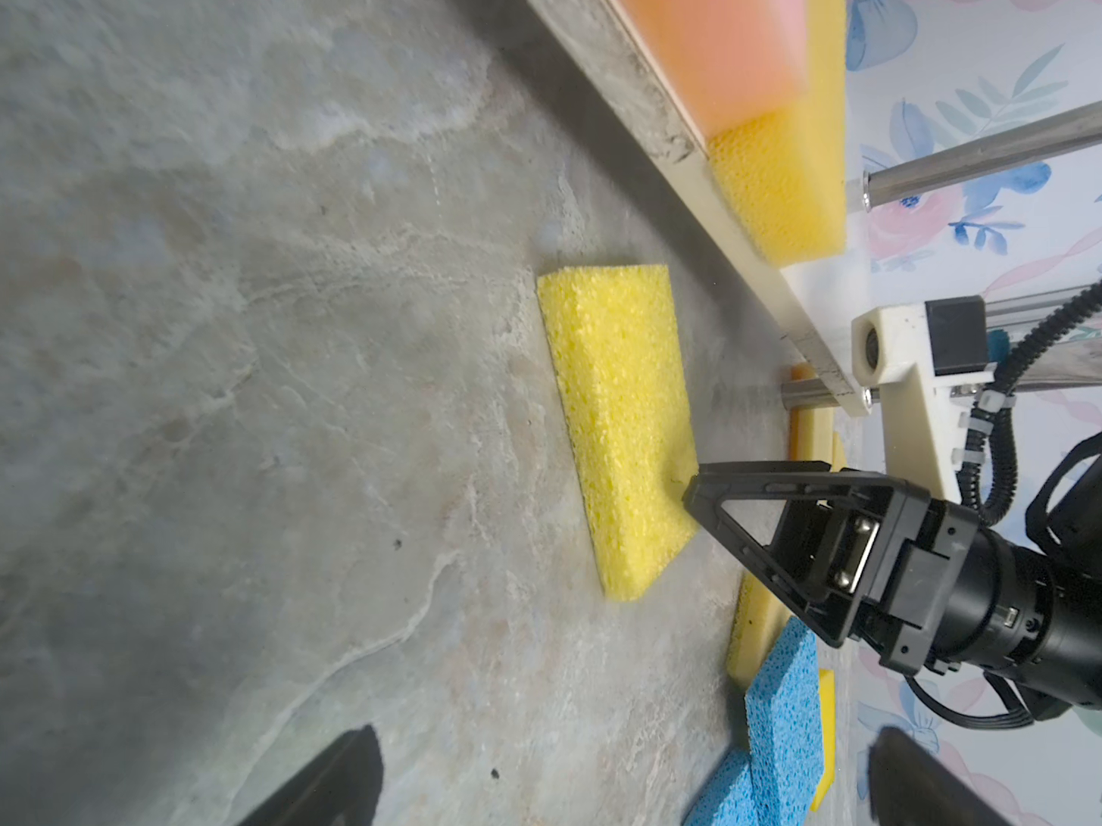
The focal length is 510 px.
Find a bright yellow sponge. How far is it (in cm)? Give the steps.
Position in the image: (607, 308)
Endpoints: (599, 268), (664, 567)
Span in the image = √((664 - 599)² + (567 - 268)²) = 306 px
Real span ≈ 11.9 cm
Distance = focal length · real span / span in the image = 510 · 11.9 / 306 = 19.8 cm
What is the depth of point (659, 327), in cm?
22.4
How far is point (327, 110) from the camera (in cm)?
12.6
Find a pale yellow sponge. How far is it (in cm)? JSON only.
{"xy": [778, 160], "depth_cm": 15.2}
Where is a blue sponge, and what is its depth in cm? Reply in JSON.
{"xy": [783, 696], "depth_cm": 29.3}
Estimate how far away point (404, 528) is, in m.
0.139
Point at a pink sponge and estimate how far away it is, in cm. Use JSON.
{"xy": [728, 46], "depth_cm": 12.4}
